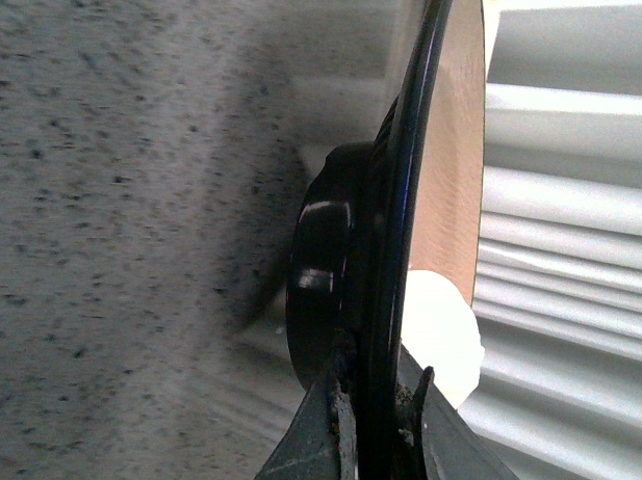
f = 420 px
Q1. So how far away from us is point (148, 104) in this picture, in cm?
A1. Approximately 10.9 cm.

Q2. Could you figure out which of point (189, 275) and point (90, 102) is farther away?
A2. Point (189, 275).

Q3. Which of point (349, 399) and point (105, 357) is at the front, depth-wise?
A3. Point (349, 399).

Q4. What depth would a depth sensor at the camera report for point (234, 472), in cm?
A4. Approximately 19.1 cm.

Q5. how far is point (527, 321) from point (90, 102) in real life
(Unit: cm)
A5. Approximately 58.7 cm.

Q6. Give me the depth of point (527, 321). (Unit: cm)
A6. Approximately 55.7 cm.

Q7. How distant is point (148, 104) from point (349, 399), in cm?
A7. Approximately 8.9 cm.

